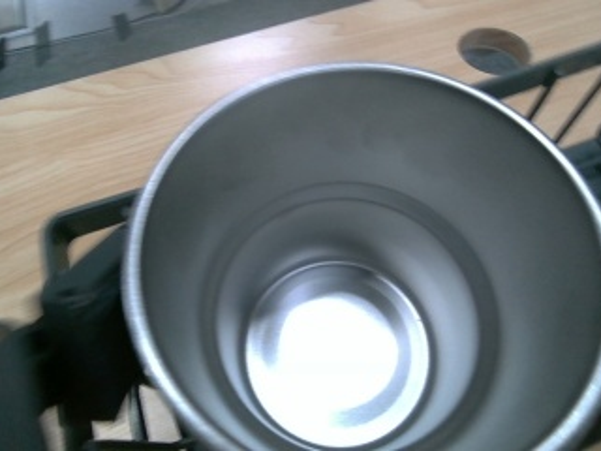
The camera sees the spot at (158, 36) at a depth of 126.6cm.
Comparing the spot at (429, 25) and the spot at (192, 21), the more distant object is the spot at (192, 21).
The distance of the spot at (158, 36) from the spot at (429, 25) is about 119.1cm.
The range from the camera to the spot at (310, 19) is 30.7cm.
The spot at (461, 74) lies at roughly 27.5cm from the camera.
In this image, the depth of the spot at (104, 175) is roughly 23.8cm.
